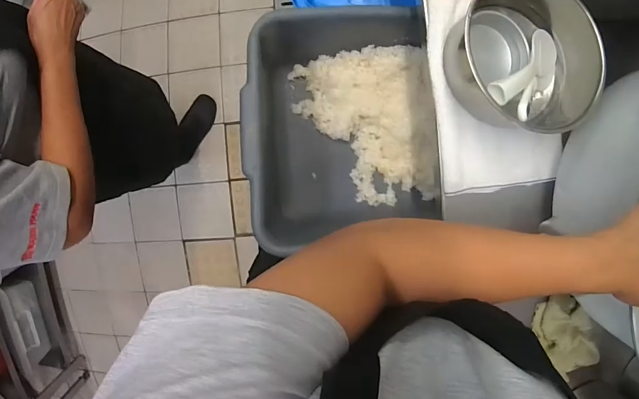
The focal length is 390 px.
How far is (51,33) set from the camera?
0.345 meters

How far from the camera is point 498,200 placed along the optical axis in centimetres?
51.4

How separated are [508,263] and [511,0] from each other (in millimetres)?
390

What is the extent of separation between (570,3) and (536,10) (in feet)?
0.202

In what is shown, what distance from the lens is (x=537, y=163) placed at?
0.495m

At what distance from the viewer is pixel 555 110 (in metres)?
0.473

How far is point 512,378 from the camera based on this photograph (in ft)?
0.720

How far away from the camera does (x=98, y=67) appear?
63.7 cm

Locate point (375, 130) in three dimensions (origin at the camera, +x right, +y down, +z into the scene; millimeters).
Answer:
(109, -134, 745)

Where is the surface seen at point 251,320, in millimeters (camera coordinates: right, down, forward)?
(-33, 59, 180)

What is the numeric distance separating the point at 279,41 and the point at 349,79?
0.171 m

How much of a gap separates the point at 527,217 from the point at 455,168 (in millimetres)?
151

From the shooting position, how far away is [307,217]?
746mm

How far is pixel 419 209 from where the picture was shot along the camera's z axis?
2.507 feet

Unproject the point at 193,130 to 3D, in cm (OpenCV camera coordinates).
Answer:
(-45.4, -24.3, 133.1)

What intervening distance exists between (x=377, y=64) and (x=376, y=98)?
2.54 inches

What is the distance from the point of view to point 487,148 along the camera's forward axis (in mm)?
496

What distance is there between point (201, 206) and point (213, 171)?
0.472 feet
